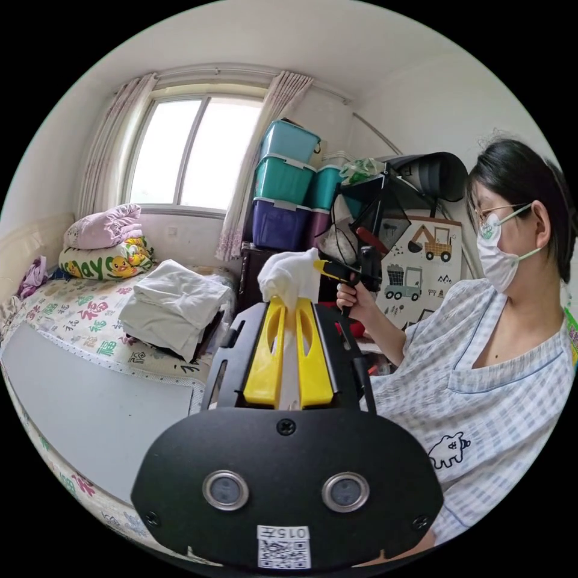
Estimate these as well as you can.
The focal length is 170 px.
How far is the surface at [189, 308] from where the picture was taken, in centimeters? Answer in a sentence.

The estimated depth of the surface at [189, 308] from the camera is 80 centimetres.

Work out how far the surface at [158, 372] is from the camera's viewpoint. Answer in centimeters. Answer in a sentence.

The surface at [158, 372] has a depth from the camera of 65 centimetres.

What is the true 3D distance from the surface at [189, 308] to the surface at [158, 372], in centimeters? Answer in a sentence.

Between the surface at [189, 308] and the surface at [158, 372], the distance is 39 centimetres.

